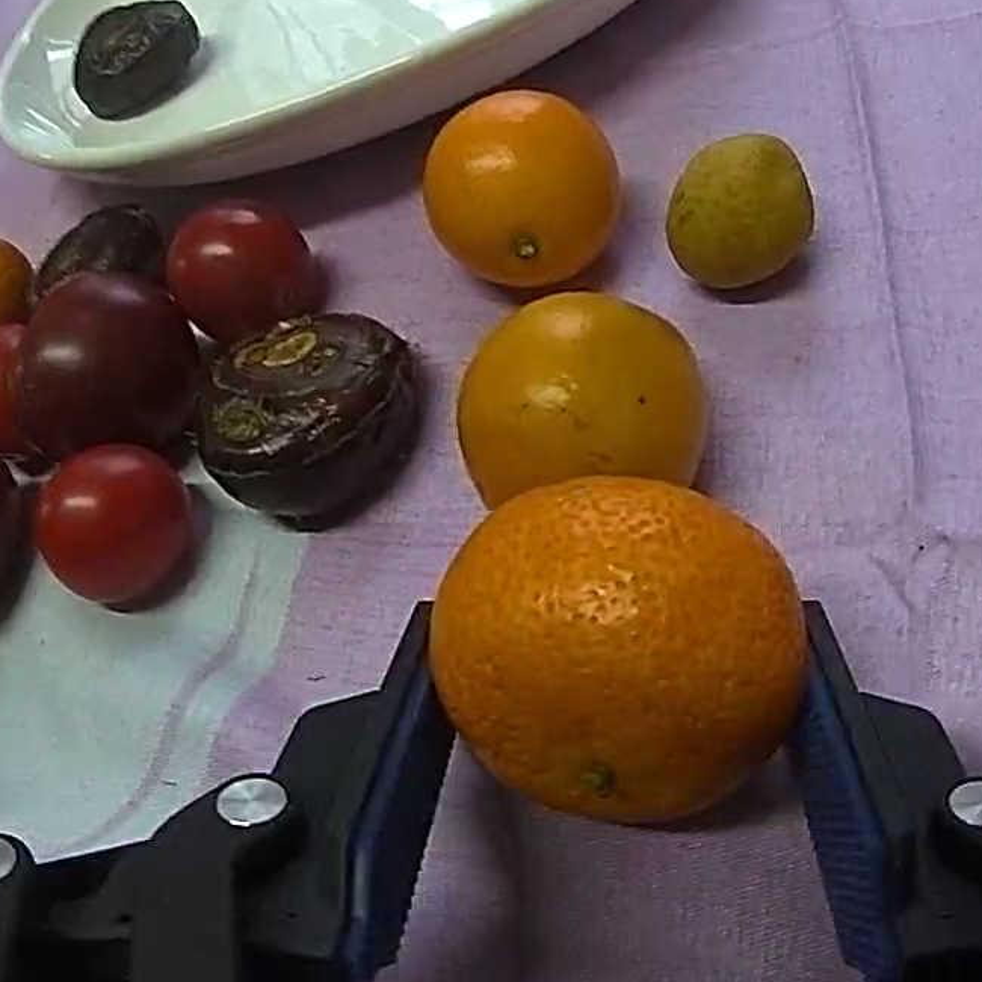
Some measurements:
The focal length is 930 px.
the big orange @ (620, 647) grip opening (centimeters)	4
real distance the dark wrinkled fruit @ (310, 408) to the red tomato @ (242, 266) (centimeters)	5
